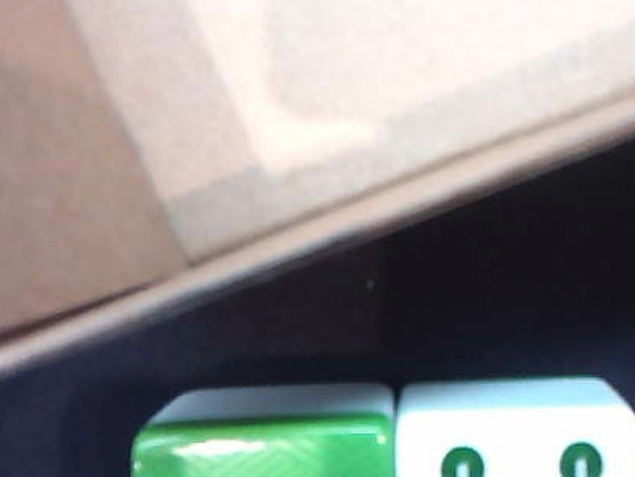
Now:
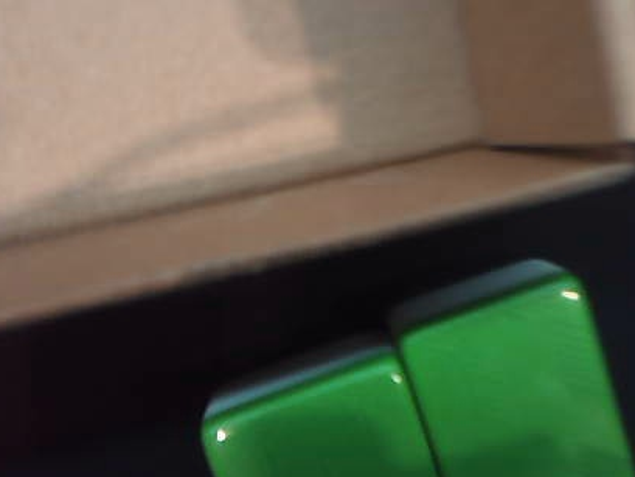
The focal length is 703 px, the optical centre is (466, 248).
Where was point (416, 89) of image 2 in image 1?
out of view
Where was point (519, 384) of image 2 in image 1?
out of view
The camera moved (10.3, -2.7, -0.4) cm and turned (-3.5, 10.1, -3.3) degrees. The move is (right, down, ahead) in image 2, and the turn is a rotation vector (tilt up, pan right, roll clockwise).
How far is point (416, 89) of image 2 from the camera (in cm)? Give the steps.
In image 1: out of view, so can't triangulate
Depth by eye: about 12.9 cm
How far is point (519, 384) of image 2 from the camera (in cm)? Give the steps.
In image 1: out of view, so can't triangulate
Depth by eye: about 11.7 cm
